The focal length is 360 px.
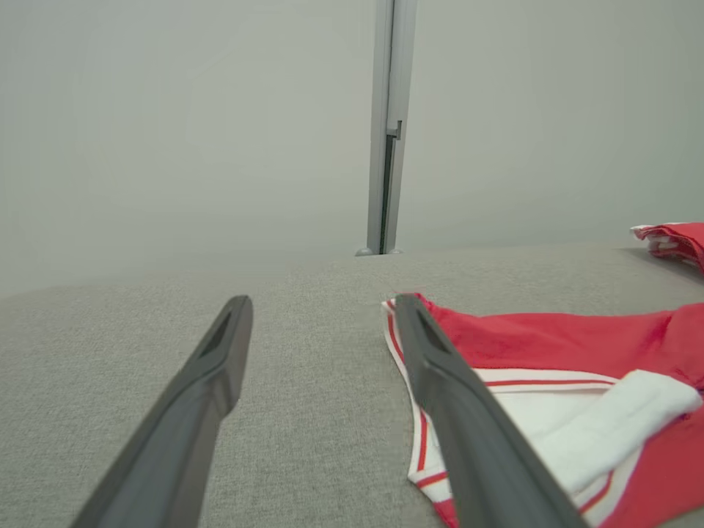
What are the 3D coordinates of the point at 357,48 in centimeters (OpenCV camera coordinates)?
(0.9, -37.5, 63.3)

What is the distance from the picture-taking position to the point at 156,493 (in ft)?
0.165

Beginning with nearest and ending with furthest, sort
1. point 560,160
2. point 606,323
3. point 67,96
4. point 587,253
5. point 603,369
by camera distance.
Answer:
point 603,369
point 606,323
point 587,253
point 67,96
point 560,160

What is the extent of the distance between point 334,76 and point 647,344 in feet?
1.965

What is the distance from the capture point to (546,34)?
65.5 cm

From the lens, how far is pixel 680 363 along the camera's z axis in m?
0.250

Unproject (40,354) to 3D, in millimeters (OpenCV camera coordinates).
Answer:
(-263, 76, 278)

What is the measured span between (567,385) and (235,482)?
214 mm

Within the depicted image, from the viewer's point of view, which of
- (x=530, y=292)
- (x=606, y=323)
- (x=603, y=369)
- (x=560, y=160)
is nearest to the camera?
(x=603, y=369)

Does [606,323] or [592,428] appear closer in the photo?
[592,428]

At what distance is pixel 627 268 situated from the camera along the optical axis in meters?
0.444

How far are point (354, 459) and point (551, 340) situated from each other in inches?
6.64

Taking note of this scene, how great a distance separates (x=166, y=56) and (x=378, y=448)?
0.675 m

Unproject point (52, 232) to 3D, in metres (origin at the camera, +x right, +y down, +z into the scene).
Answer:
(-0.590, -0.064, 0.663)

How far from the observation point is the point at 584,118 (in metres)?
0.730

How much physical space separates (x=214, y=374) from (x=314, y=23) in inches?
26.91

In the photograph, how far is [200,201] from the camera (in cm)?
69.2

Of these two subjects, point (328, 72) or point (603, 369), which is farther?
point (328, 72)

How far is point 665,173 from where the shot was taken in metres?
0.807

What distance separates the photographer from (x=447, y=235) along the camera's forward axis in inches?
31.46

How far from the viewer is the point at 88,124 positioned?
0.601m

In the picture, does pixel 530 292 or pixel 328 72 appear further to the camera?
pixel 328 72

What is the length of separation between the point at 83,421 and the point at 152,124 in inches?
22.30
